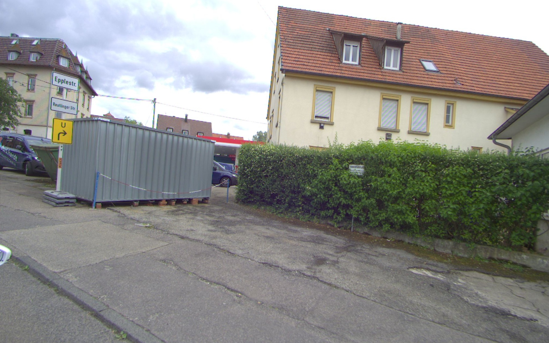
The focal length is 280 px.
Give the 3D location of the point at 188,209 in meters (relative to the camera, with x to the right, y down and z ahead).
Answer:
(-2.68, 0.90, 8.66)

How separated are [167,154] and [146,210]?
1871 mm

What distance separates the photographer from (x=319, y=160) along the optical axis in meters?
9.04

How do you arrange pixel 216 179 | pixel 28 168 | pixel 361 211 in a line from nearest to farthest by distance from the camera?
1. pixel 361 211
2. pixel 28 168
3. pixel 216 179

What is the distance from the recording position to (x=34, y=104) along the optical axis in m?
36.4

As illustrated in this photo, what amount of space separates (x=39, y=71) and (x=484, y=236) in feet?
159

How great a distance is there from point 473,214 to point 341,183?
3275 millimetres

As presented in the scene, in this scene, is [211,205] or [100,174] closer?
[100,174]

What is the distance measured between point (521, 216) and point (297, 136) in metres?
9.75

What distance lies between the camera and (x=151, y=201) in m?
8.53

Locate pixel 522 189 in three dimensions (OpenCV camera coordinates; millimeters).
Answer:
(5348, 210, 6118)

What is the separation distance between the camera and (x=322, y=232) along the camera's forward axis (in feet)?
25.9

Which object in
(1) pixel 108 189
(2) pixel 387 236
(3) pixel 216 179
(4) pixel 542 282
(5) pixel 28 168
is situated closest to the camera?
(4) pixel 542 282

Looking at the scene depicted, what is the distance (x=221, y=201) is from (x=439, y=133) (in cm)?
1208

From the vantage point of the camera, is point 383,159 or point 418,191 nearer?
point 418,191

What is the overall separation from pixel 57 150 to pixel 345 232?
12048 millimetres

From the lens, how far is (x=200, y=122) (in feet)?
229

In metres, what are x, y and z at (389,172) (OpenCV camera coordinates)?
(3.12, -0.17, 7.73)

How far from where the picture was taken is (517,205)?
248 inches

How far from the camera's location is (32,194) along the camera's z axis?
807cm

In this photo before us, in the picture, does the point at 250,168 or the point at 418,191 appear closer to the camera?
the point at 418,191

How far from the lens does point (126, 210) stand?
730cm

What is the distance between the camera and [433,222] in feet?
24.2
